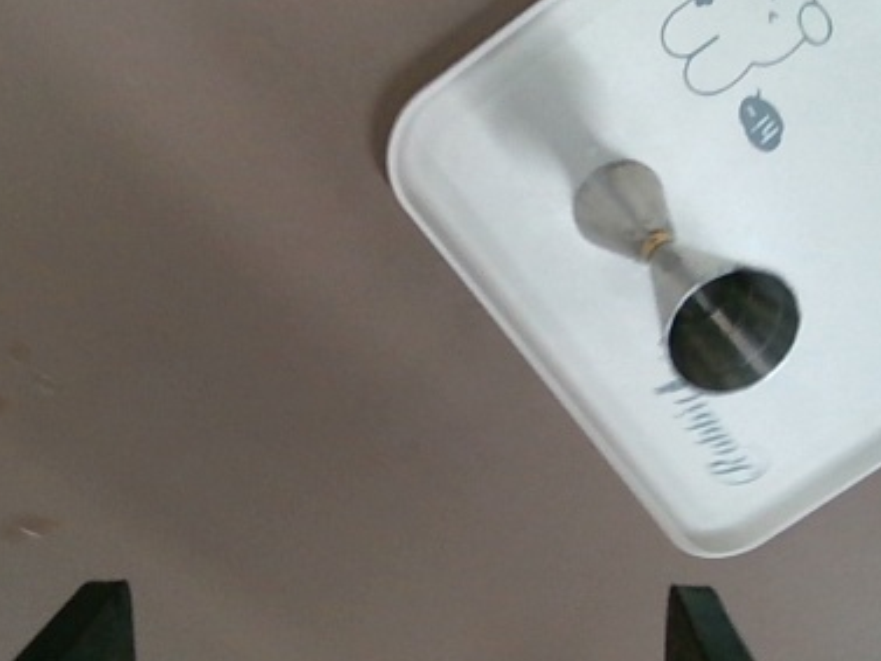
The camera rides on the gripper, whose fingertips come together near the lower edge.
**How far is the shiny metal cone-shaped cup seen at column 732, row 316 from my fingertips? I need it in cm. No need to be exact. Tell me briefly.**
17 cm from the fingertips.

